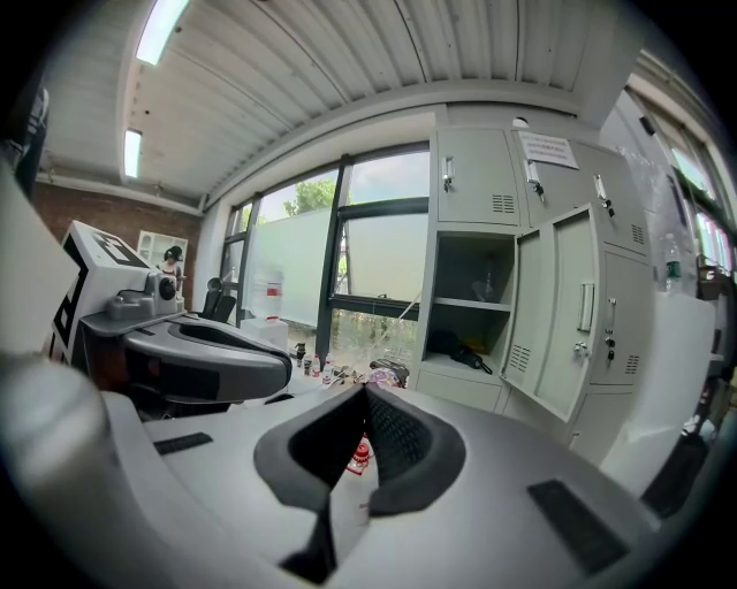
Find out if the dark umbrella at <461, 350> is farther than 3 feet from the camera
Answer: Nope.
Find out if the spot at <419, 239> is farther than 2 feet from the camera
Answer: Yep.
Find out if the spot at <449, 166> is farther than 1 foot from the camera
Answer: Yep.
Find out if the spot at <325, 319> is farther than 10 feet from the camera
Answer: Nope.
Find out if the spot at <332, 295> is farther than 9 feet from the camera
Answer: Nope.
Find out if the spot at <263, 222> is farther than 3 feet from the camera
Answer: Yep.
